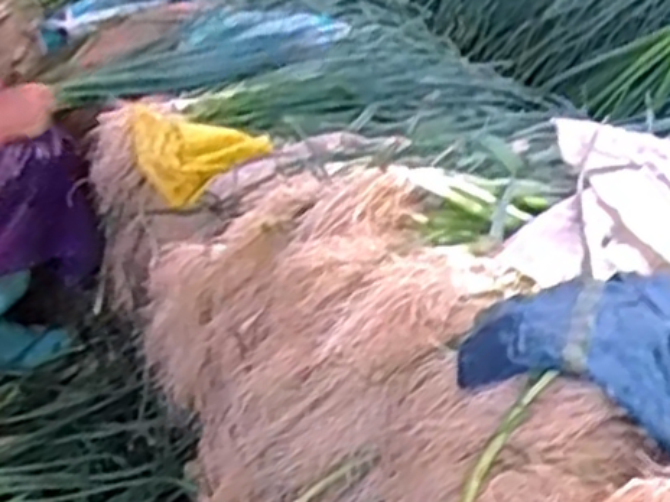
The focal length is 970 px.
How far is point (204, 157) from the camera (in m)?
1.246
